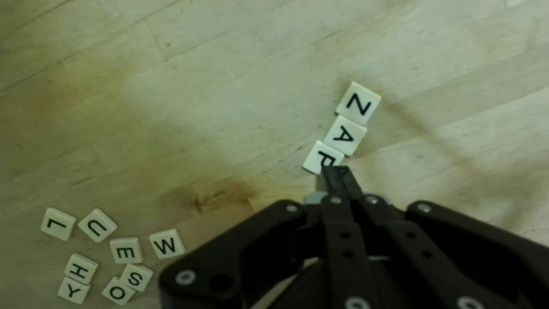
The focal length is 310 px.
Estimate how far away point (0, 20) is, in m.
0.169
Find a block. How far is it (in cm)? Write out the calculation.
Position in the image: (359, 103)
Edge pixels: (350, 119), (366, 88)
Size in the image = √((366 − 350)² + (119 − 88)²) = 35 px
Real size ≈ 1.9 cm
Distance = focal length × real size ÷ size in the image = 310 × 1.9 ÷ 35 = 16.8 cm
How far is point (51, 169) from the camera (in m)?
0.199
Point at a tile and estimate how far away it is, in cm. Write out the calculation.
Position in the image: (324, 156)
Edge pixels: (316, 174), (330, 147)
Size in the image = √((330 − 316)² + (174 − 147)²) = 30 px
Real size ≈ 1.8 cm
Distance = focal length × real size ÷ size in the image = 310 × 1.8 ÷ 30 = 18.6 cm
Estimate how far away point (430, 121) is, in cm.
17.7
